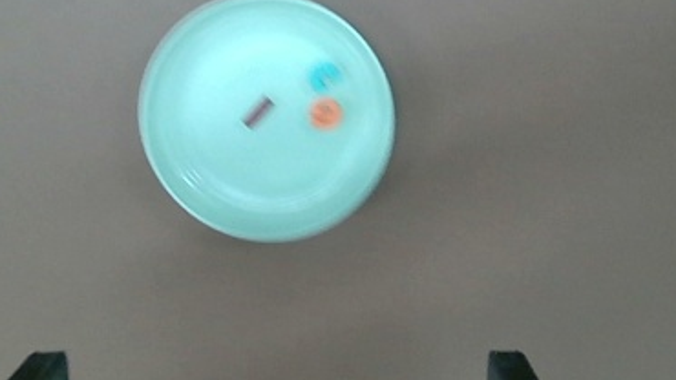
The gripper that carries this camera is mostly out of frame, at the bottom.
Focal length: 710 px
Operator: Give me the side offset to the plate located at [265, 110], measured from the fingertips. Round it. Answer in a sentence.
Robot: The sideways correction needed to align the end effector with the plate located at [265, 110] is 4 cm left.
Operator: Looking at this wrist-camera photo, should the end effector go up or down to be pointed right at the plate located at [265, 110]? Answer in a sentence.
Robot: In the gripper's camera frame, the direction toward the plate located at [265, 110] is up.
Operator: Along the gripper's pointing direction, how far is the fingertip plane from the plate located at [265, 110]? Round it. Answer in a sentence.
Robot: To be level with the plate located at [265, 110], the gripper must still advance 41 cm.
